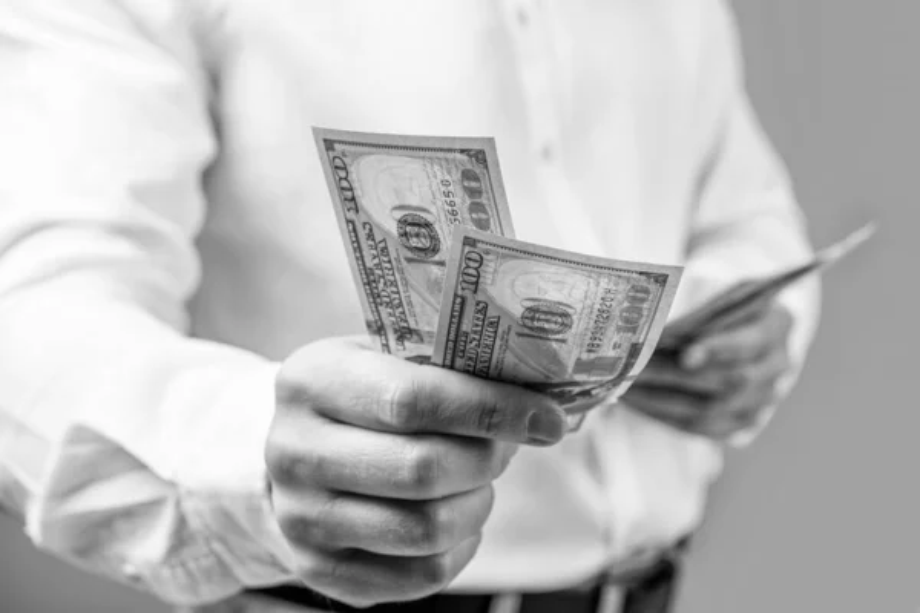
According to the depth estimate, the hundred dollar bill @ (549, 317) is 45.6 centimetres from the camera.
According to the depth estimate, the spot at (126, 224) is 55.0 centimetres from the camera.
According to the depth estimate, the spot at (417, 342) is 48.2 centimetres from the camera.
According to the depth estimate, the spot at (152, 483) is 53.2 centimetres from the camera.
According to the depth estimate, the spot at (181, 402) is 52.7 centimetres from the camera.
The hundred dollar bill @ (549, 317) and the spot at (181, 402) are 14.2 centimetres apart.
